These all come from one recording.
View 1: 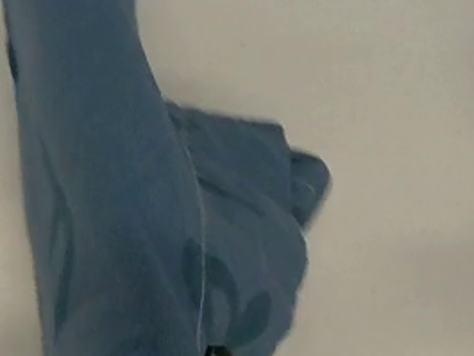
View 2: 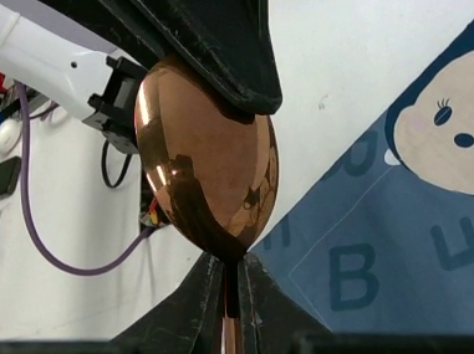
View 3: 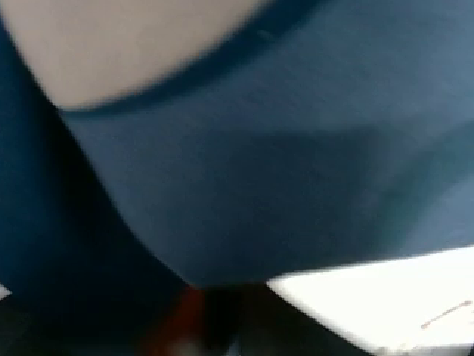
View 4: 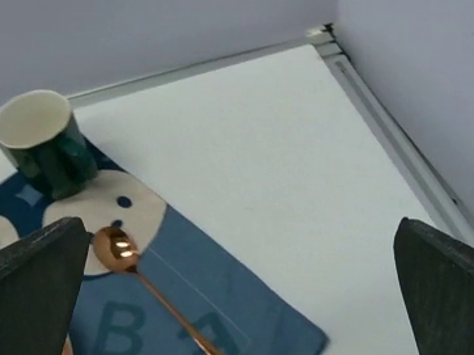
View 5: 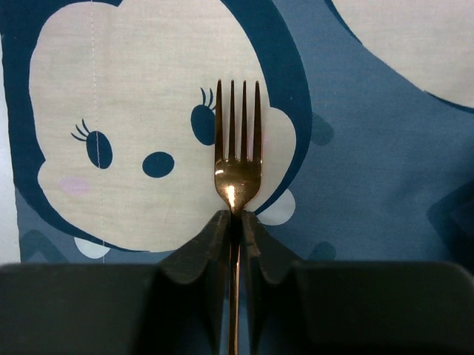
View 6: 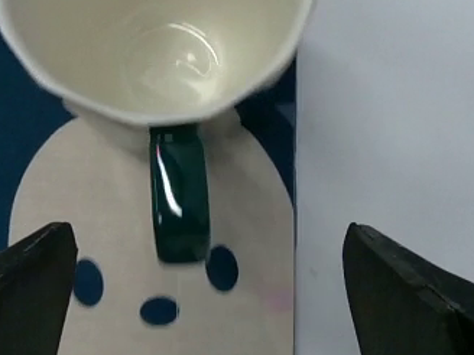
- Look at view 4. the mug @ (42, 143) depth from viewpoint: 20.3 inches
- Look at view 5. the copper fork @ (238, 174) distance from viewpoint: 5.6 inches
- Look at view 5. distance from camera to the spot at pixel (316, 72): 5.2 inches
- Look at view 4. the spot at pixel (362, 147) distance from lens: 24.2 inches
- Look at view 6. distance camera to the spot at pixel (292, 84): 10.0 inches
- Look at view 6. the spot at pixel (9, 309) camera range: 4.1 inches
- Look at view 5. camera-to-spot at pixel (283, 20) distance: 5.1 inches
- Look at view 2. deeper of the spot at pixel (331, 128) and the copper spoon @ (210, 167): the spot at pixel (331, 128)
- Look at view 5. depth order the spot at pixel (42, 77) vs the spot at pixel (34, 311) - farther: the spot at pixel (42, 77)
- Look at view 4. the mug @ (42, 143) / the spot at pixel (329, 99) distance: 14.0 inches
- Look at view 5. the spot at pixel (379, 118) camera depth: 5.3 inches
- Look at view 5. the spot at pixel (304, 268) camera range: 1.3 inches
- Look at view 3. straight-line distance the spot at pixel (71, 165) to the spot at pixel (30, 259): 0.9 inches
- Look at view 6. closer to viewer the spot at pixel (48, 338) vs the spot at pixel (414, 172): the spot at pixel (48, 338)
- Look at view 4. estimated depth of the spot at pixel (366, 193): 22.6 inches
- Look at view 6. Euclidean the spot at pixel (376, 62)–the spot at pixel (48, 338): 7.6 inches
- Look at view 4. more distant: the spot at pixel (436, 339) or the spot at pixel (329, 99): the spot at pixel (329, 99)
